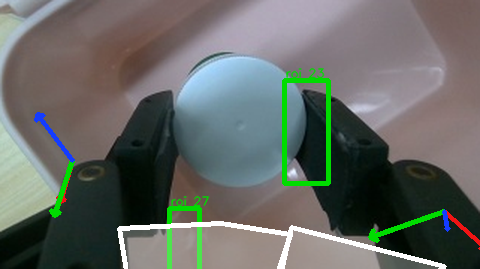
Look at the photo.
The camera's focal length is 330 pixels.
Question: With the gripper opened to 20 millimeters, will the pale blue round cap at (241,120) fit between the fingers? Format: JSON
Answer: {"result": false}

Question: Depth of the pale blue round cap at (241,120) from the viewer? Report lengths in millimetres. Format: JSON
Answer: {"result_mm": 94}

